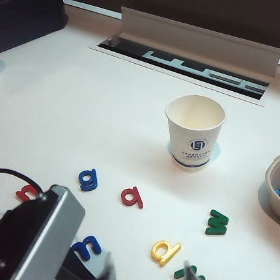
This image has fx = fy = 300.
The lateral move that lines the hand up with the paper cup near (196, 134) is 0.028 metres to the right.
The approach-axis offset between the TCP and the paper cup near (196, 134) is 0.249 metres.
